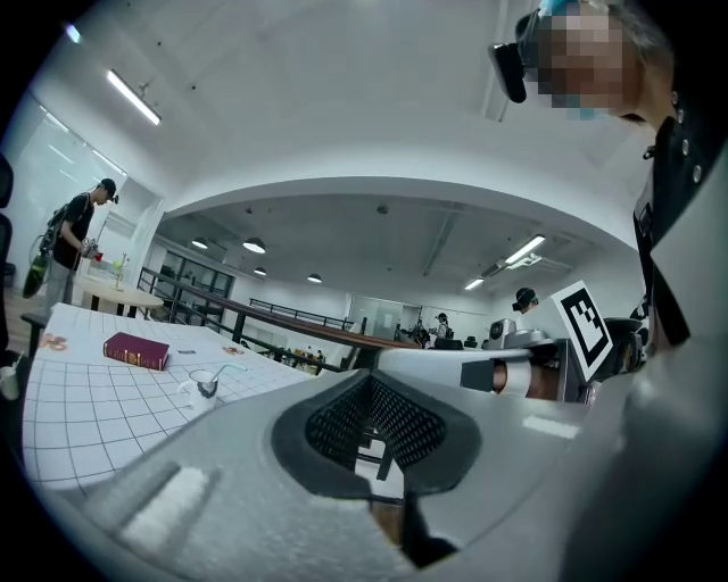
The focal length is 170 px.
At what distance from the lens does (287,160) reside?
4.718 ft

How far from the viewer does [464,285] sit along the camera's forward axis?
5663 mm

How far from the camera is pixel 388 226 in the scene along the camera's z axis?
12.613 feet

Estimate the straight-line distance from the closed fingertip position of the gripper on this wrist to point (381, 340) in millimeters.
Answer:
905

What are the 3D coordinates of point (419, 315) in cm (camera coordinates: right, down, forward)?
(185.0, 97.3, 582.8)

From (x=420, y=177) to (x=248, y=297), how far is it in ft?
25.179

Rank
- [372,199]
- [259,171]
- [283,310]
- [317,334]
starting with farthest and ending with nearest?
[283,310] > [372,199] > [259,171] > [317,334]

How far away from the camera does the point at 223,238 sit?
4.580 m

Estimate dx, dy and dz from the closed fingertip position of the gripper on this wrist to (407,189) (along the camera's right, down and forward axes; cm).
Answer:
(31.9, -83.2, 111.9)

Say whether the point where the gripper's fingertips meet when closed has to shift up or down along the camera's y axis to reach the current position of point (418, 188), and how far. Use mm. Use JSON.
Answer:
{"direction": "up", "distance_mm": 823}

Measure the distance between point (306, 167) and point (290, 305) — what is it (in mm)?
5704

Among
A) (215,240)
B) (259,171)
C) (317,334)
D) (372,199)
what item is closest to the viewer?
(317,334)

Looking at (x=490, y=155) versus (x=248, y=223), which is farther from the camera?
(x=248, y=223)

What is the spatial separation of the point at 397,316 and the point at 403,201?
397.2 centimetres

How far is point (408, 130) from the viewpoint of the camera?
4.185 ft

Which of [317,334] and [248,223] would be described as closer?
[317,334]

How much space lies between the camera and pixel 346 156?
4.251ft

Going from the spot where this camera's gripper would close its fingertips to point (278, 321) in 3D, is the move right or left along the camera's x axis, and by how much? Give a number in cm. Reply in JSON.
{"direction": "left", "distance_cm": 60.5}

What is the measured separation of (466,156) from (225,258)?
666.1cm

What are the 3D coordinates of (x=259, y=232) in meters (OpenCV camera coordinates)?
(-3.415, -1.781, 4.873)

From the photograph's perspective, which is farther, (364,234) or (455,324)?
(455,324)

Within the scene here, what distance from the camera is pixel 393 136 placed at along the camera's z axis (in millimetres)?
1281

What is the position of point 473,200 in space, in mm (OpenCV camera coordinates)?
(842, -685, 1136)

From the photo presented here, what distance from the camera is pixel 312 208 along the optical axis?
3516 millimetres

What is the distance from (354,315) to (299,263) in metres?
2.922

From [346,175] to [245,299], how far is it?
24.052 feet

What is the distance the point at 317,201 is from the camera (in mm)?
3274
